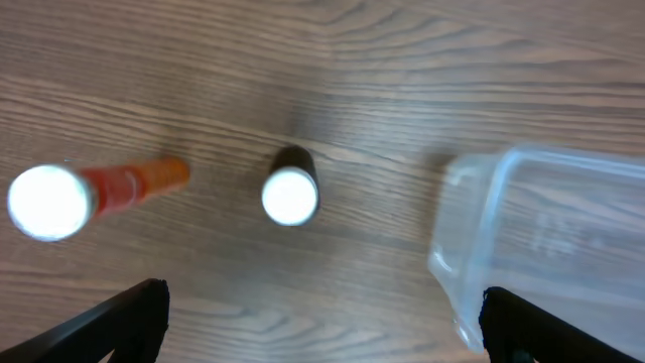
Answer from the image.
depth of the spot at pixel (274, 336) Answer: Approx. 0.302m.
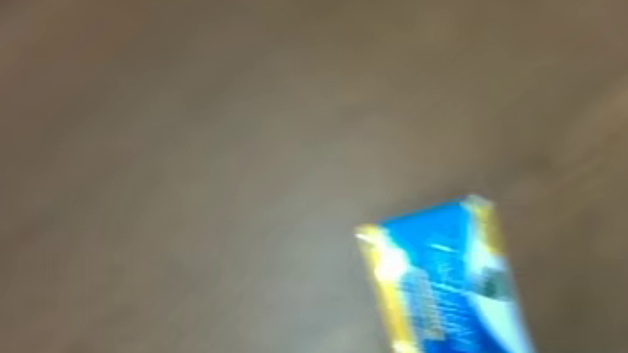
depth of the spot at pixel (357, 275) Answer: Approx. 0.385m.
